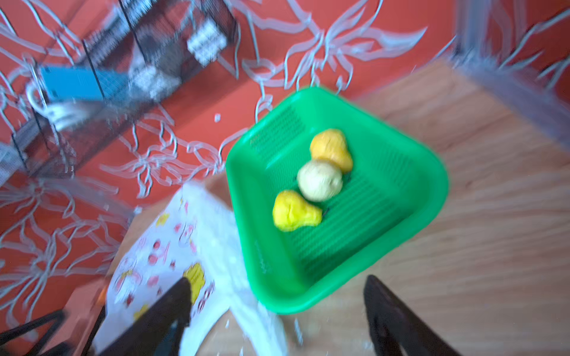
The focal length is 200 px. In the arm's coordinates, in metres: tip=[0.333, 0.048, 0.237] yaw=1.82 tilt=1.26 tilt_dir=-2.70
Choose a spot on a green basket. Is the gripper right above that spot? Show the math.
Green basket: pixel (390, 199)
Where the gripper would land: (376, 339)
Error right in the image ≈ 0.071 m
Error up in the image ≈ 0.159 m
Image right, in the arm's axes = (cos(yaw), sin(yaw)) = (cos(1.82), sin(1.82)) = (-0.247, 0.969)
Image up, in the arm's axes = (-sin(yaw), cos(yaw)) = (-0.969, -0.247)
Move = error right · image right + error up · image up = 0.071 · (-0.247, 0.969) + 0.159 · (-0.969, -0.247) = (-0.172, 0.030) m
New position = tip + move = (0.333, 0.048) + (-0.172, 0.030) = (0.161, 0.078) m
Distance to move = √((-0.172)² + 0.030²) = 0.175 m
Lined up (within 0.02 m)? 0.175 ≥ 0.02, so no
